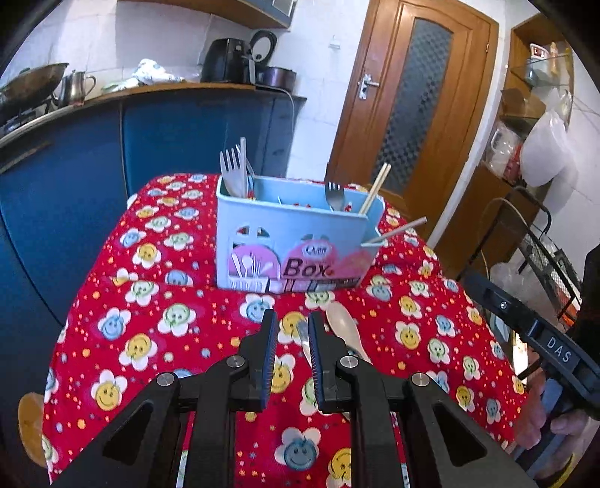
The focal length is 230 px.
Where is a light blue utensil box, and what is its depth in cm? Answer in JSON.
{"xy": [296, 240], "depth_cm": 22.0}
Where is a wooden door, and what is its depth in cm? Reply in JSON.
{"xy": [416, 101], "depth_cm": 103.0}
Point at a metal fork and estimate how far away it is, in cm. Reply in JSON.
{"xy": [335, 195], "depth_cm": 26.5}
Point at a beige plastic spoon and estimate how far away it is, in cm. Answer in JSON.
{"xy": [343, 327], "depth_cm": 23.0}
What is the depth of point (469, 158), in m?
1.070
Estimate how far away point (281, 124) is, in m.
1.204
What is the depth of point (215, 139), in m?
0.788
